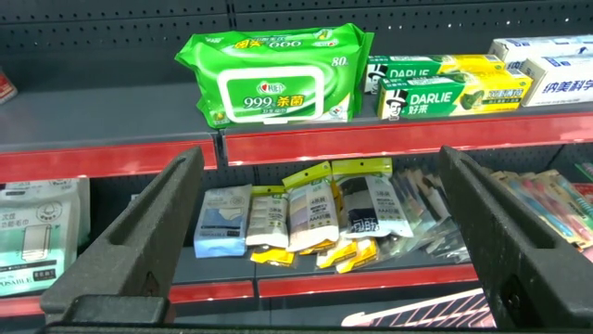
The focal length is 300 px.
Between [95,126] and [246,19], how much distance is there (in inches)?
12.75

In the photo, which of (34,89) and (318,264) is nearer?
(34,89)

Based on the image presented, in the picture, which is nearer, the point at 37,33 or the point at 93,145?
the point at 93,145

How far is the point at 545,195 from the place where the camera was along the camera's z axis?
82.9cm

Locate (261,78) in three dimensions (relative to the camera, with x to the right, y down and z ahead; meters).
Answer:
(-0.036, -0.093, 0.325)

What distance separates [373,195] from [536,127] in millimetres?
372

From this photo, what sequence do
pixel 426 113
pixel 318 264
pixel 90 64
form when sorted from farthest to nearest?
pixel 318 264, pixel 90 64, pixel 426 113

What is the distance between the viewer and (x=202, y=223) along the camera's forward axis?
2.406ft

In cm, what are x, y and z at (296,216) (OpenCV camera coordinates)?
(0.2, 12.4, 75.0)

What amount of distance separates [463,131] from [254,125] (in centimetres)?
27.8

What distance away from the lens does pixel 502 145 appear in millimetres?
428

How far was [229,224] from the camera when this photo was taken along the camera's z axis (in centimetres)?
73.3

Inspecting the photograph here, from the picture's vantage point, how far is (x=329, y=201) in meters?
0.746

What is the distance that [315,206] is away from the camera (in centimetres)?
73.7

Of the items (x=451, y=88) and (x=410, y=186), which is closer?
(x=451, y=88)

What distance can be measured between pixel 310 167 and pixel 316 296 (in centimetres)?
34.2

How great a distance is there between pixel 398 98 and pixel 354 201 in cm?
39.1

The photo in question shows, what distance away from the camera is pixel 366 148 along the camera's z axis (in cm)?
40.1

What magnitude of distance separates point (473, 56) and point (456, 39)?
0.605ft

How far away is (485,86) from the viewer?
393 millimetres

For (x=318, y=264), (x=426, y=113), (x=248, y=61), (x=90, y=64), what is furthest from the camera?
(x=318, y=264)

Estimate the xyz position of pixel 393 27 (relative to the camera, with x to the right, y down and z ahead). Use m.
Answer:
(0.190, -0.271, 0.600)

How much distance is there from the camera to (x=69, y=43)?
1.888 feet
